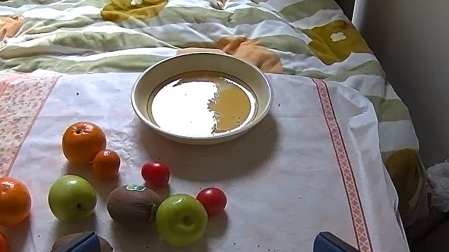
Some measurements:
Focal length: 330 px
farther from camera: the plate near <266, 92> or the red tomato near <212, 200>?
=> the plate
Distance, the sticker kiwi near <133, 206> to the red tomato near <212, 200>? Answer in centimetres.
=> 9 centimetres
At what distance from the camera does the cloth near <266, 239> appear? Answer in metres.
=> 0.35 metres
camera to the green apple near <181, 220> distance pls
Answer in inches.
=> 13 inches
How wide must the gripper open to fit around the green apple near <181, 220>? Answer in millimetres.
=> 52 millimetres
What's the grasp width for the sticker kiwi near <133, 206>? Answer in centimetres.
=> 6 centimetres
